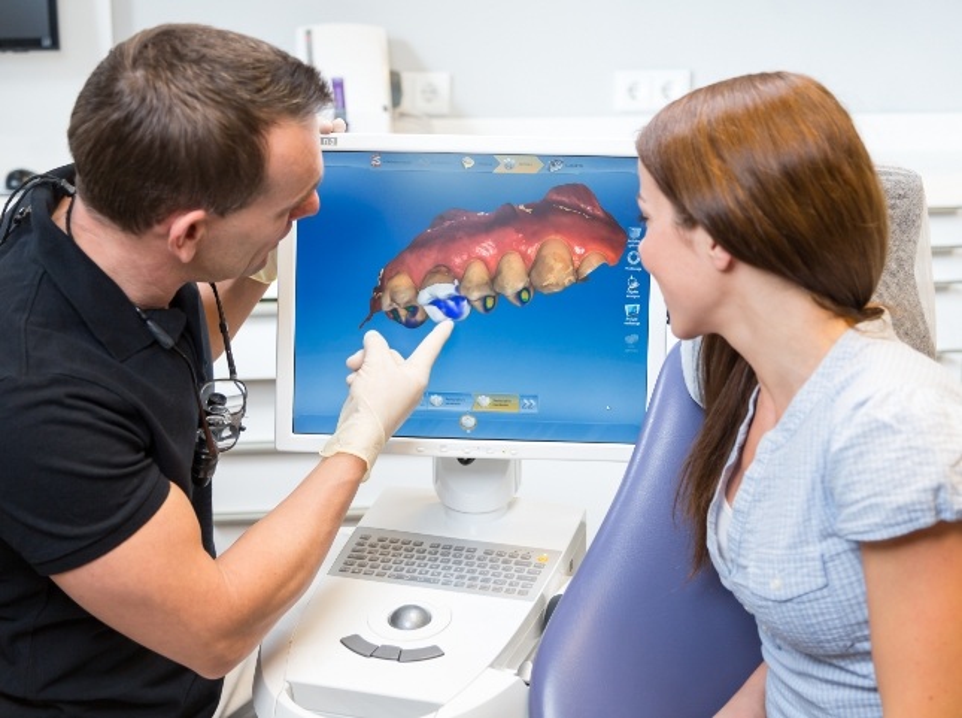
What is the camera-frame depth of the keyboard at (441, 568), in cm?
136.5
